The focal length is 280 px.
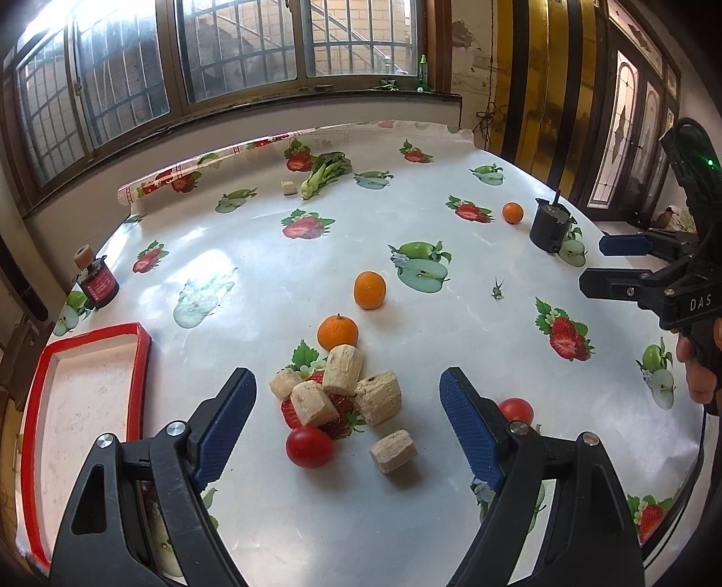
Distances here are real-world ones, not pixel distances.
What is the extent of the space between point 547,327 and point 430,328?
5.43 inches

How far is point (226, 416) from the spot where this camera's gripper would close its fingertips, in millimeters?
63

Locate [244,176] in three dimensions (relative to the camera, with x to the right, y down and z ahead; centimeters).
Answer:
(-21.9, -25.6, 52.9)

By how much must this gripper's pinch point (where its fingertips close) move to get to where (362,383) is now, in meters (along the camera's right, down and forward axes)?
(0.011, 0.027, 0.061)

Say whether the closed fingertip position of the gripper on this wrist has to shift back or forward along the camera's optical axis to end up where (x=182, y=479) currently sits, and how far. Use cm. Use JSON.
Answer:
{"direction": "back", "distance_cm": 8.1}

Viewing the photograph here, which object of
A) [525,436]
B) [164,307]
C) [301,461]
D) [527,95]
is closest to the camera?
[525,436]

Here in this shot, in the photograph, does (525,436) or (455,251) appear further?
(455,251)

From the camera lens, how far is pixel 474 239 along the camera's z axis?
0.352 metres

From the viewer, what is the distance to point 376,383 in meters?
0.187

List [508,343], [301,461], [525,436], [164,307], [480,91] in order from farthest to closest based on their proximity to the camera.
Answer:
[480,91] → [164,307] → [508,343] → [301,461] → [525,436]

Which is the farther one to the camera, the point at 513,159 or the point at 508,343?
the point at 513,159

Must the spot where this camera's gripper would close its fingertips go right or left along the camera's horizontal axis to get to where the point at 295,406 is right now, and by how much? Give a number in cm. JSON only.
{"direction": "left", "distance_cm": 3.7}

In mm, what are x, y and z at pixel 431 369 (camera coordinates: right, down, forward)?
(73, 62, 225)

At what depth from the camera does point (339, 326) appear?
22.6 centimetres

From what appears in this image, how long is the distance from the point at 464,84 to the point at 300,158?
3.741 ft

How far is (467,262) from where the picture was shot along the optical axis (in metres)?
0.319

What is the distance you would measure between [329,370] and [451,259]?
21.1 cm

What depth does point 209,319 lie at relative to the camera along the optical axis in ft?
0.908

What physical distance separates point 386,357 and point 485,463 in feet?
0.559

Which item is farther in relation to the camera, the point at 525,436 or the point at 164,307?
the point at 164,307

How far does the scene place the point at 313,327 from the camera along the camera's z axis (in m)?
0.263

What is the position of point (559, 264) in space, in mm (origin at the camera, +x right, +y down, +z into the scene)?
(306, -46, 313)

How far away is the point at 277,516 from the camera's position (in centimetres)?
14.6

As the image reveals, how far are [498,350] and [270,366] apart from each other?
8.31 inches

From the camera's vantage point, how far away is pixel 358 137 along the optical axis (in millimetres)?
554

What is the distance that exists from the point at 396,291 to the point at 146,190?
0.513 meters

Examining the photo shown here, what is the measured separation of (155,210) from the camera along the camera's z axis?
19.19 inches
